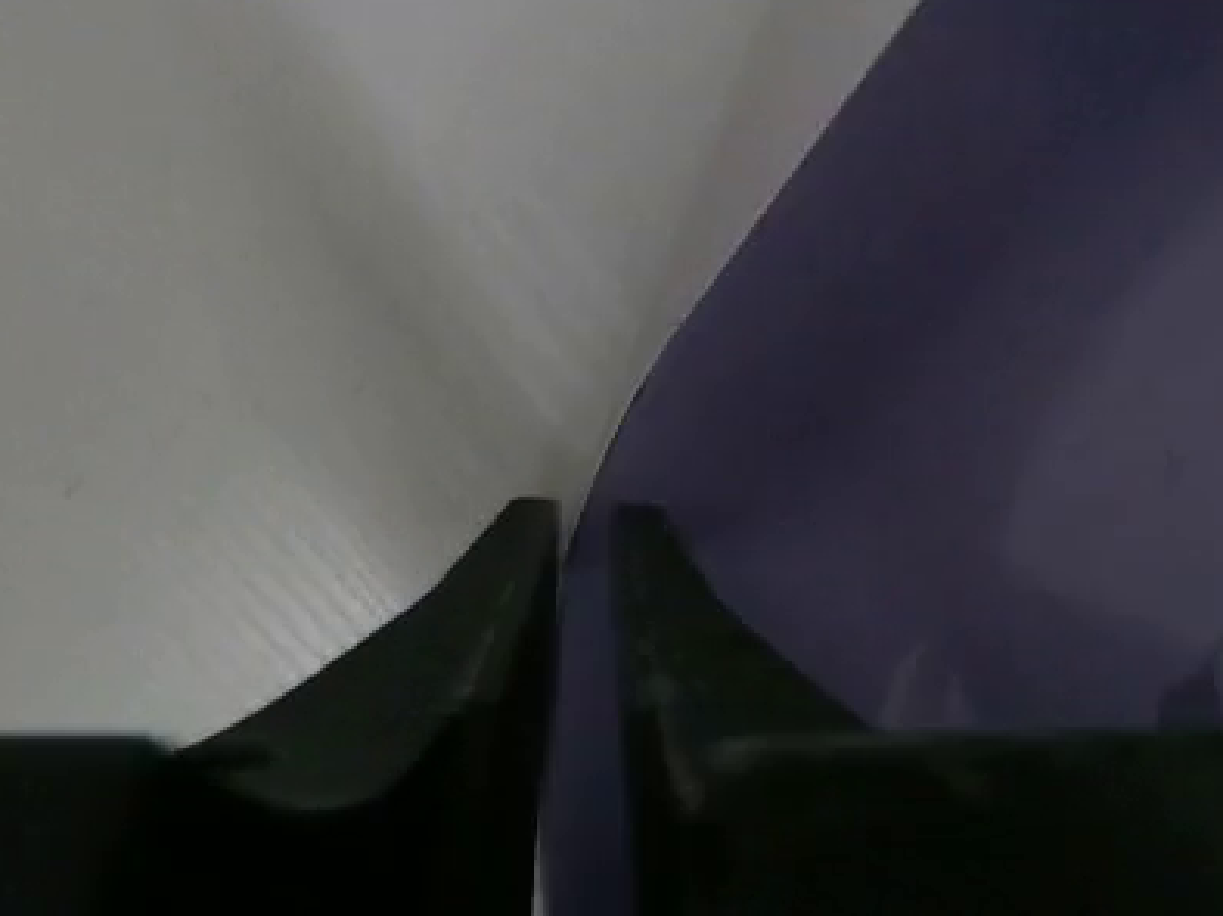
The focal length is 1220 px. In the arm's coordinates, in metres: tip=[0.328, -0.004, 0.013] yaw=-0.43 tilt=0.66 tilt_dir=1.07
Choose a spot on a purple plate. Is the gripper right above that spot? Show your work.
Purple plate: at (1153, 374)
Where the gripper would land: (578, 521)
Error right in the picture ~ 0.070 m
Error up in the picture ~ 0.017 m
Picture right, in the arm's axes = (cos(yaw), sin(yaw)) = (cos(-0.43), sin(-0.43)) = (0.909, -0.417)
Picture up, in the arm's axes = (-sin(yaw), cos(yaw)) = (0.417, 0.909)
Move = error right * picture right + error up * picture up = 0.070 * (0.909, -0.417) + 0.017 * (0.417, 0.909) = (0.071, -0.014) m
New position = tip + move = (0.328, -0.004) + (0.071, -0.014) = (0.399, -0.018) m
Distance to move = sqrt(0.071**2 + (-0.014)**2) = 0.072 m
Lined up (within 0.02 m)? 0.072 >= 0.02, so no
